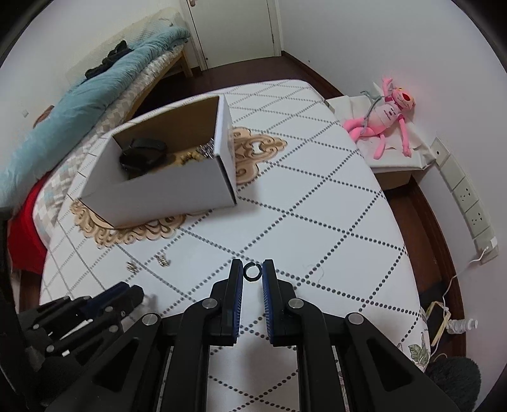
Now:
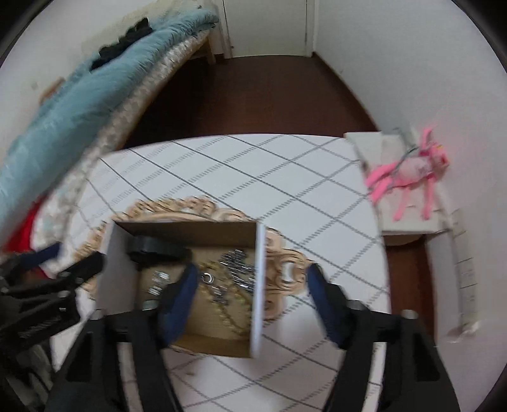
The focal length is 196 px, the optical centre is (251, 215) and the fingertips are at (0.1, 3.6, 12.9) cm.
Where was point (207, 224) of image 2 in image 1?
[178, 110]
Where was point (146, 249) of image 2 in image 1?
[135, 145]
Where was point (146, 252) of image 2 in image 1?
[135, 148]
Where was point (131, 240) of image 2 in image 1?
[122, 151]
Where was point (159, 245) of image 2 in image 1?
[146, 142]
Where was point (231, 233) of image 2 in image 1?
[202, 123]
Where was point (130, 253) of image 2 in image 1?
[122, 158]
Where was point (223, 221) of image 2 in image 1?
[192, 103]
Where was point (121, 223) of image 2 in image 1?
[116, 135]
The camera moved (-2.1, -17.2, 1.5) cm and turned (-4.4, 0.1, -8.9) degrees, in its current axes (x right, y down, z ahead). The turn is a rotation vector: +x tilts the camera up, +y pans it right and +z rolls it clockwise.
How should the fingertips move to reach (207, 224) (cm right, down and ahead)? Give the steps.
Same point in image 1: (178, 110)
Lens distortion: too large to triangulate
Depth ~ 18.5 cm
Right of the camera ~ -4.3 cm
Down from the camera ~ 0.8 cm
From the fingertips = (right, down, depth) - fingertips = (-4.3, 0.8, 18.5) - (0.1, 3.6, 12.9) = (-4.4, -2.8, 5.6) cm
If I closed now, would that point be between the fingertips? no
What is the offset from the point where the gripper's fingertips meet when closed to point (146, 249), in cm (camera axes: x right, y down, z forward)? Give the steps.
Same point in image 1: (135, 145)
Lens distortion: too large to triangulate
Depth ~ 19.5 cm
Right of the camera ~ -11.8 cm
Down from the camera ~ 3.8 cm
From the fingertips = (right, down, depth) - fingertips = (-11.8, 3.8, 19.5) - (0.1, 3.6, 12.9) = (-11.9, 0.2, 6.6) cm
If I closed now, would that point be between the fingertips? no
